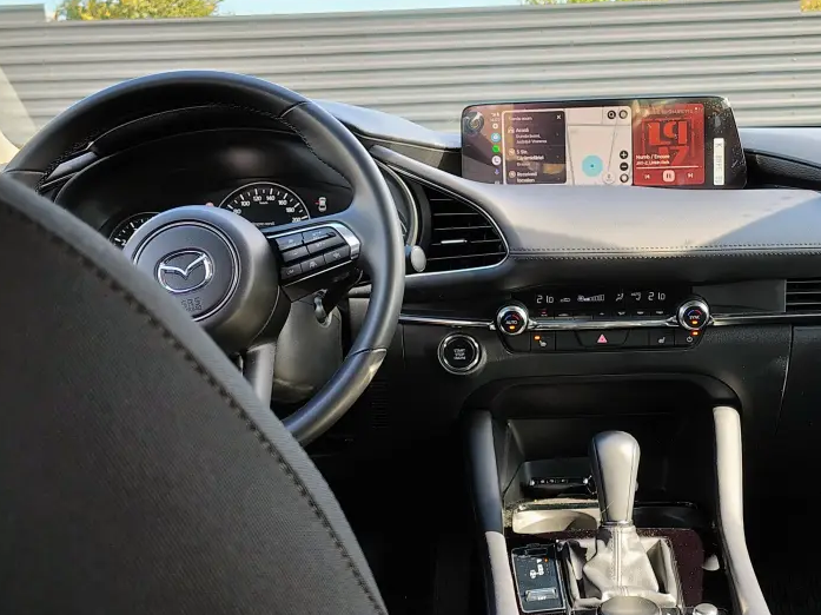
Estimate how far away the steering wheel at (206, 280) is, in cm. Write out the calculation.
Endpoints: (73, 103), (371, 380)
Real size ≈ 36.7 cm
Size in the image = √((371 - 73)² + (380 - 103)²) = 407 px
Focal length ≈ 1180 px
Depth = focal length × real size / size in the image = 1180 × 36.7 / 407 = 106.4 cm
